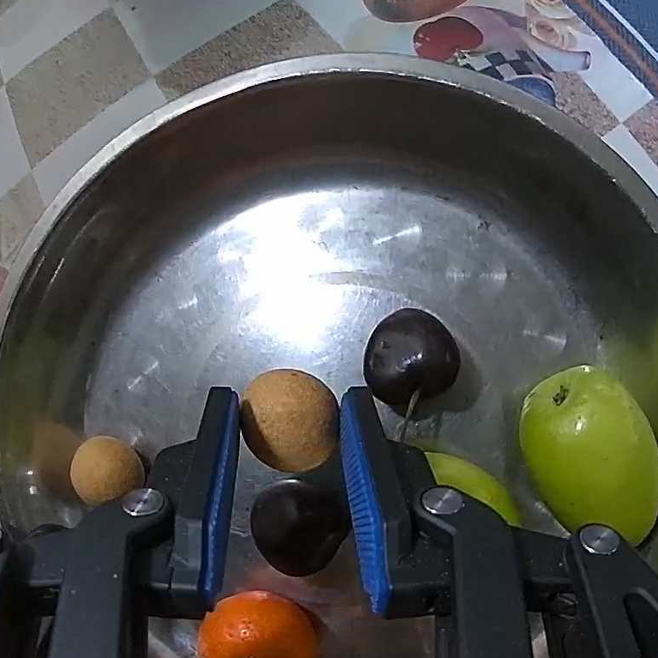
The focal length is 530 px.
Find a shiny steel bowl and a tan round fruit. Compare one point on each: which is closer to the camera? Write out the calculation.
Shiny steel bowl: at (244, 233), depth ≈ 17.7 cm
Tan round fruit: at (287, 407), depth ≈ 12.0 cm
Comparison: 12.0 < 17.7
Closer to the camera: tan round fruit
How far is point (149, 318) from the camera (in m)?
0.18
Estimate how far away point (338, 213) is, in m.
0.17
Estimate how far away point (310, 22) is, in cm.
19.1
